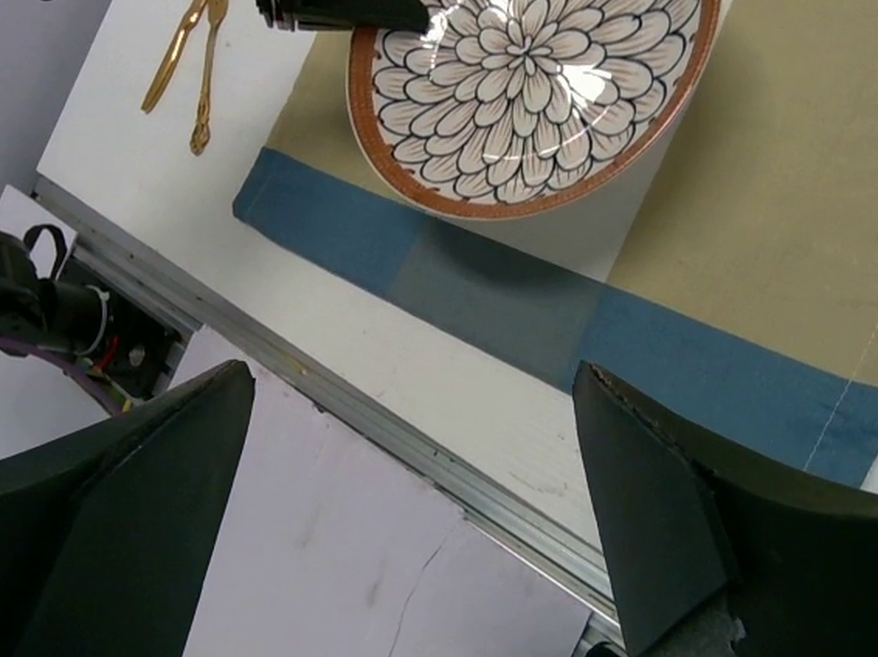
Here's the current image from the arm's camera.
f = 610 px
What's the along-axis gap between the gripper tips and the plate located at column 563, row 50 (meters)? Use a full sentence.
Looking down the gripper's axis, the fingertips are behind the plate located at column 563, row 50 by 0.235m.
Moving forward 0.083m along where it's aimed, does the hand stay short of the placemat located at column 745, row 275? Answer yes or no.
yes
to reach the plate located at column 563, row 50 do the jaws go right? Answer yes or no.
yes
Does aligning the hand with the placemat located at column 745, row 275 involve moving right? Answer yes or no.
yes
